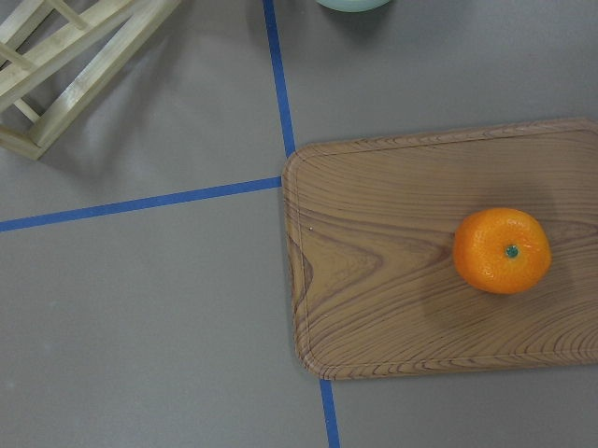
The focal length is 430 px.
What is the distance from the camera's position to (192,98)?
428 mm

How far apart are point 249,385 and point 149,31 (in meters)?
0.35

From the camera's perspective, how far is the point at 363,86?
1.370ft

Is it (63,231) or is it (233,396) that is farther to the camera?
(63,231)

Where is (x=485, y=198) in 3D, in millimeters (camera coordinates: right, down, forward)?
(167, -25, 390)

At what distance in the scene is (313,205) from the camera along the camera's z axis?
400 millimetres

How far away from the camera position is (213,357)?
0.40 m

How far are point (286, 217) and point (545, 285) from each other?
236mm

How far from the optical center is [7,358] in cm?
41.5

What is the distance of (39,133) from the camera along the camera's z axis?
42.0 centimetres

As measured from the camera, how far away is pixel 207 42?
17.05 inches

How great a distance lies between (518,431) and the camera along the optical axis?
1.233ft

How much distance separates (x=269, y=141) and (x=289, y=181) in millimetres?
47

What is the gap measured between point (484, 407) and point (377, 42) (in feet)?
1.15

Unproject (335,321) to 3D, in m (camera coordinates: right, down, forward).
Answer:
(0.033, 0.085, 0.390)

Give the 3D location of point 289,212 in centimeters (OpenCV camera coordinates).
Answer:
(-1.0, -1.3, 40.2)

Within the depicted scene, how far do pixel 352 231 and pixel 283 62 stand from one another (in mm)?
180

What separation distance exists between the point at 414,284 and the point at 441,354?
2.54 inches

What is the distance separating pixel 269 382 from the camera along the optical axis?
39.6 centimetres

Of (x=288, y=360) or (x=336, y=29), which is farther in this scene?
(x=336, y=29)
